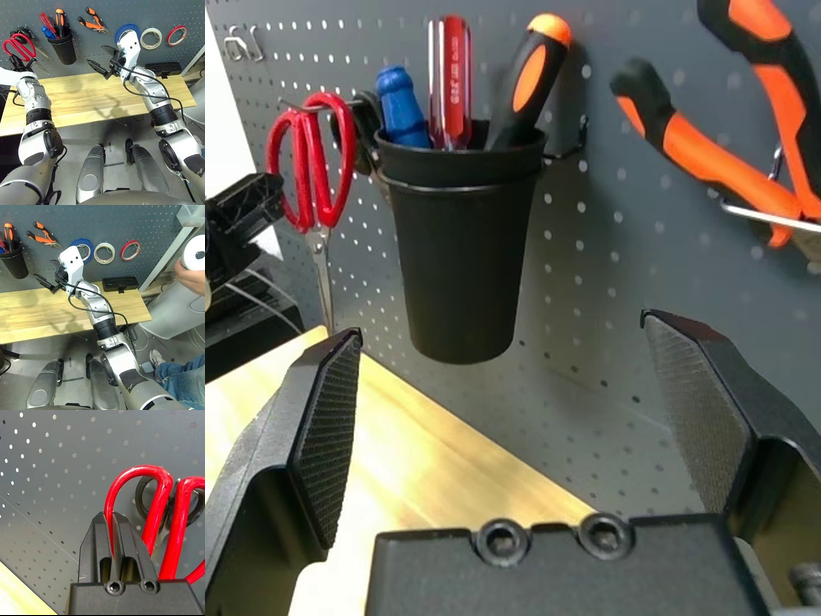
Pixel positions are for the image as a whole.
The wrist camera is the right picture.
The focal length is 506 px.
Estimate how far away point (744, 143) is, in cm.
22.0
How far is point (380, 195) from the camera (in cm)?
40.8
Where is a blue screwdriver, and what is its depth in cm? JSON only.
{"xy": [399, 110], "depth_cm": 22.6}
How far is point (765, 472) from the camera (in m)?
0.081
